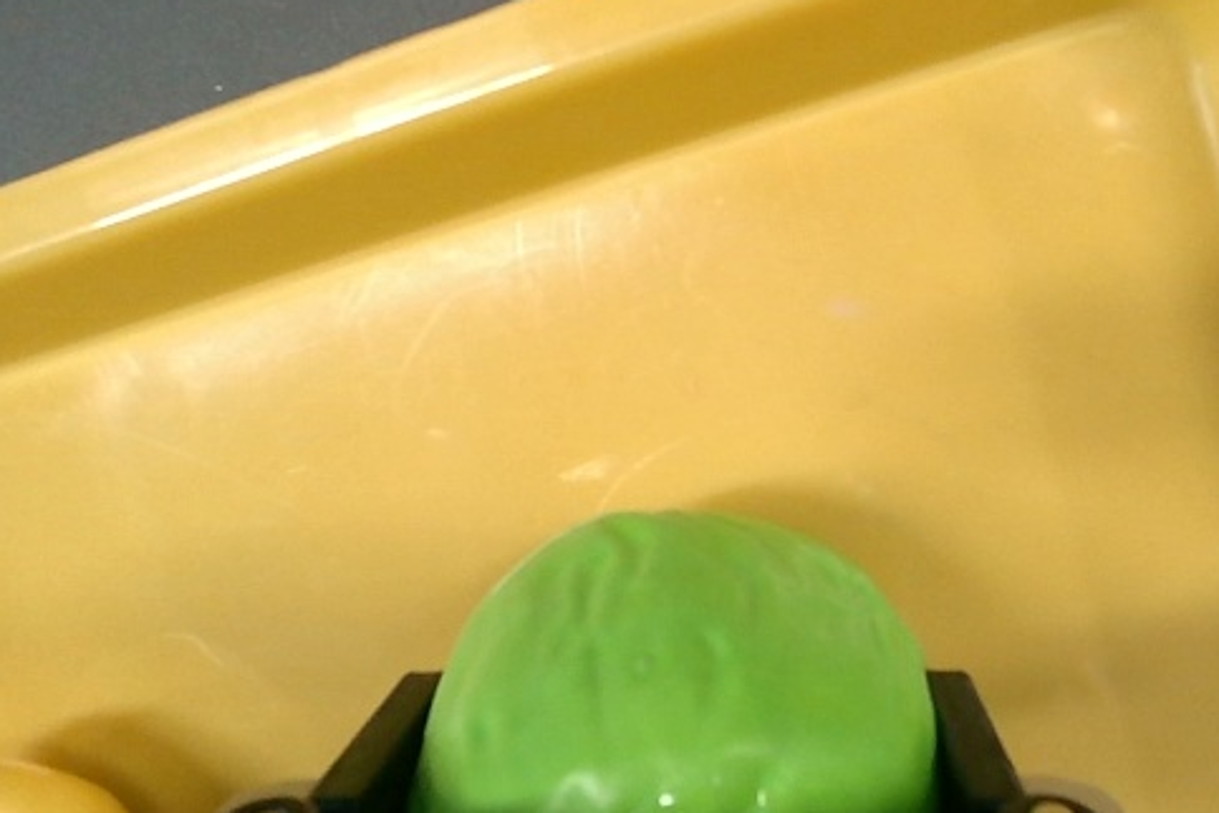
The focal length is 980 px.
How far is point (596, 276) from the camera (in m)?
0.18
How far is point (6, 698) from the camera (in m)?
0.20
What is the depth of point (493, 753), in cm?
11.7
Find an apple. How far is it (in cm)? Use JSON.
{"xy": [675, 738], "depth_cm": 11.2}
